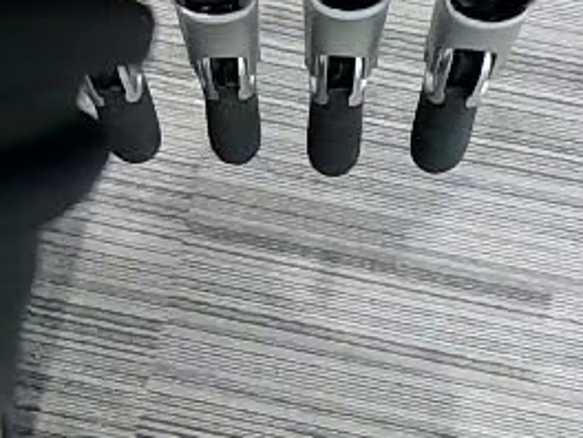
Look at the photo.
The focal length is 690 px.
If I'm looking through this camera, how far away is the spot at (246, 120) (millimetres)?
203 mm.
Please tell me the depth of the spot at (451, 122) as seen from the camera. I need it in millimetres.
174 mm.
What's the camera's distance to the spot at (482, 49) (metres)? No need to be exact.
0.16 m.
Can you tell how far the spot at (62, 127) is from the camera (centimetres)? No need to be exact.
6 cm.
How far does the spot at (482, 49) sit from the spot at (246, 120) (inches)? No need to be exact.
3 in.
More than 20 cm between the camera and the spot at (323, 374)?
Yes.
